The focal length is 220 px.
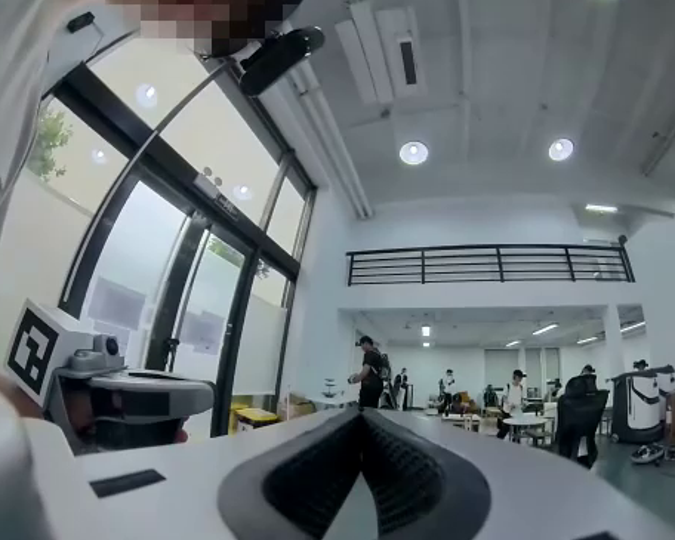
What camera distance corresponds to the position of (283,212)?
367.3 cm

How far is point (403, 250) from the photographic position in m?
4.431

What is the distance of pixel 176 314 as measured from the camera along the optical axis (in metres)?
1.797

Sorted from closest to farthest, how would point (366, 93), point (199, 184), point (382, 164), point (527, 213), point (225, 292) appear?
point (199, 184) → point (225, 292) → point (366, 93) → point (527, 213) → point (382, 164)

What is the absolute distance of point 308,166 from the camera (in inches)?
158.64

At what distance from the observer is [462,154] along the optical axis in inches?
177.01

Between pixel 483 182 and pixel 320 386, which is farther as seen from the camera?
pixel 483 182

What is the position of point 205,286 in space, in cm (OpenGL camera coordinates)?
(-134.8, -13.9, -213.7)

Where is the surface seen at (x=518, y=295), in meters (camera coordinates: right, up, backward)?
(3.102, -0.362, -3.083)

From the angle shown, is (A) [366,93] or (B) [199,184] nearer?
(B) [199,184]

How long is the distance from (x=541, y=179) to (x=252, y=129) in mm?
5836

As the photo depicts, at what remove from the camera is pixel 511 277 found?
3437 millimetres

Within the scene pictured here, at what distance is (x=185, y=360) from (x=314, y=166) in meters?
3.638

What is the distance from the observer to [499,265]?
3.565m

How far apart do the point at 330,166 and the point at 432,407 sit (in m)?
7.729

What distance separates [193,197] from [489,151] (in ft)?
18.626

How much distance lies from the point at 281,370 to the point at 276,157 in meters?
3.298

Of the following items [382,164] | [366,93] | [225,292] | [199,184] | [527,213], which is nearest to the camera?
[199,184]

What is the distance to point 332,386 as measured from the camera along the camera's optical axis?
10.429 feet

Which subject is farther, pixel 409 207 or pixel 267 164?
pixel 409 207

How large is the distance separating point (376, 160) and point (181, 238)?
4.549 m

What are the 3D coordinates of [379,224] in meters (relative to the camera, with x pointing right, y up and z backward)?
(0.952, 1.068, -5.056)

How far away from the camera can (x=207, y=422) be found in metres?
1.864
